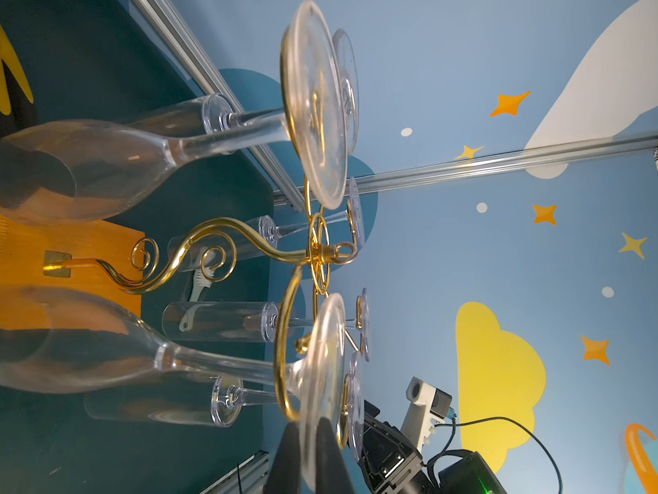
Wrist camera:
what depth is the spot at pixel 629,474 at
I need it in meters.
Somewhere near 0.561 meters.

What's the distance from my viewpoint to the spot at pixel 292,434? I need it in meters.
The spot at pixel 292,434 sits about 0.079 meters away.

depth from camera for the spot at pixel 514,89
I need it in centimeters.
The depth is 58.4 centimeters.

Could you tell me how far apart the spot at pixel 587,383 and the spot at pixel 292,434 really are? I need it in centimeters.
Best guess: 80.9 centimeters.

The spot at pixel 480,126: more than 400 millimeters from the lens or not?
Yes

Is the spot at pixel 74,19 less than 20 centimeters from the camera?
No

